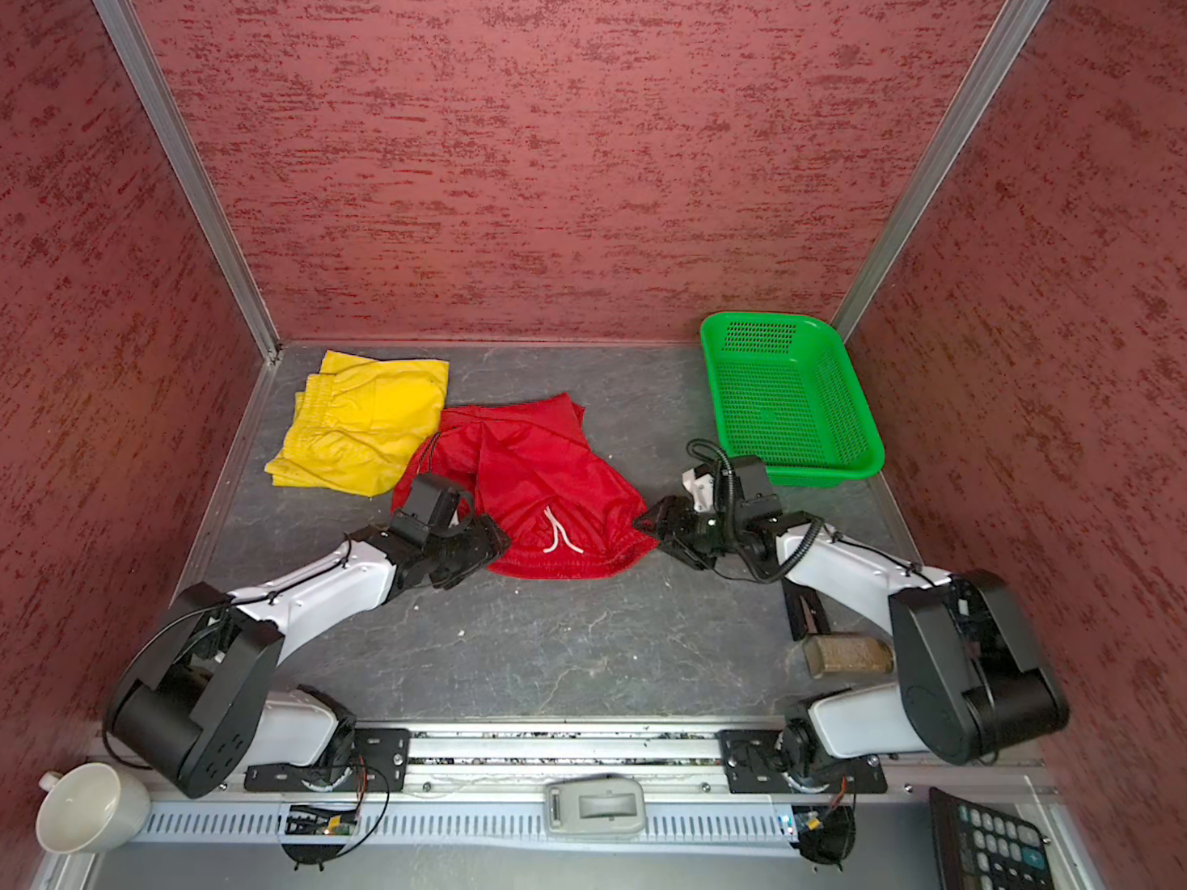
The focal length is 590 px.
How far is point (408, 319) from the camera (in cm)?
122.6
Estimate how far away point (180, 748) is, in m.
0.42
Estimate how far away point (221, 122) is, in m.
0.91
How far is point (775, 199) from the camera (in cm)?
100.8
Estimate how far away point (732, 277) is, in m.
1.13
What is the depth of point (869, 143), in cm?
93.8
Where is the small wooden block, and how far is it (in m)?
(825, 654), 0.800 m
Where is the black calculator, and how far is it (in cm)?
(976, 848), 68.1 cm
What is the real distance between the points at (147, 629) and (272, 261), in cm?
65.8
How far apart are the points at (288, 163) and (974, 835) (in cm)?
131.5
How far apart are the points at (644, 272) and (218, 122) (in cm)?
76.0
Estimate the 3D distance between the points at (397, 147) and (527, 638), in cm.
78.6
